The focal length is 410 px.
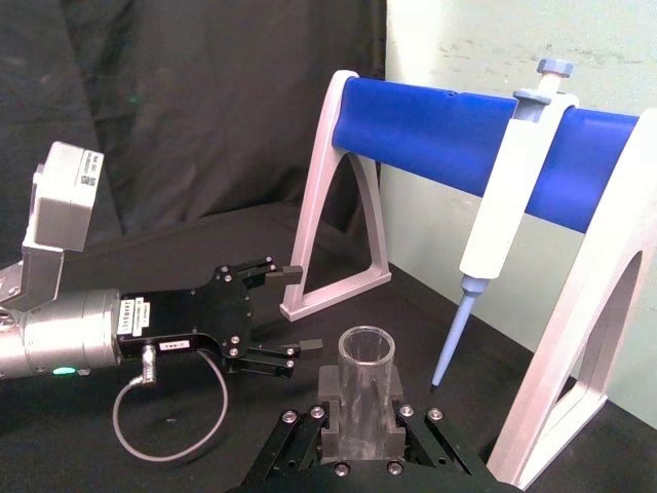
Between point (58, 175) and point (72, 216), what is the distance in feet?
0.067

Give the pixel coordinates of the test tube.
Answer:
(364, 363)

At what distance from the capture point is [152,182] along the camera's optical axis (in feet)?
2.238

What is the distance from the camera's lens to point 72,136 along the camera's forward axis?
589 mm

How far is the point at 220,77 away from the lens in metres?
0.655

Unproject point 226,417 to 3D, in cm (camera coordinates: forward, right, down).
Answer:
(37.1, -9.3, 15.7)

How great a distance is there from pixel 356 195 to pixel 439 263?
0.255 metres

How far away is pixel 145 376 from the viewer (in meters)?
0.281

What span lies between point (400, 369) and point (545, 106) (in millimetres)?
296

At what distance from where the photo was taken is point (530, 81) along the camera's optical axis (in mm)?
661

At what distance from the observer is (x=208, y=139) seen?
693 millimetres

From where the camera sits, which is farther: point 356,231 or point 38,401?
point 356,231

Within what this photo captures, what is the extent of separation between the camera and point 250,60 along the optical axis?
664 mm

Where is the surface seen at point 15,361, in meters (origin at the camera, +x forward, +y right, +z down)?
(0.264, -0.205, 0.075)

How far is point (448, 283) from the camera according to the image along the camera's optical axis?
0.950 metres

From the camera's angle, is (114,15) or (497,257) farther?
(114,15)

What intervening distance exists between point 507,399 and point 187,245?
0.514m

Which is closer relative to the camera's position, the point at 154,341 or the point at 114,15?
the point at 154,341
